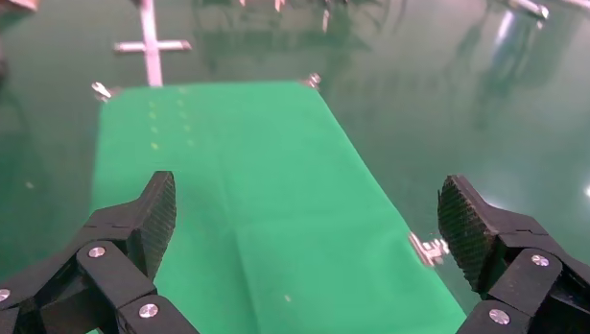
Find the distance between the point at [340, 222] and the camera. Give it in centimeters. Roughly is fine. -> 75 centimeters
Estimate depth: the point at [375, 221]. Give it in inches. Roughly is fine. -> 30 inches
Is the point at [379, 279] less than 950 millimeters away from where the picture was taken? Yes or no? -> yes
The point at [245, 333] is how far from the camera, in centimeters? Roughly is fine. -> 57 centimeters
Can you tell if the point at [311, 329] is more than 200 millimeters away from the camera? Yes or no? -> yes
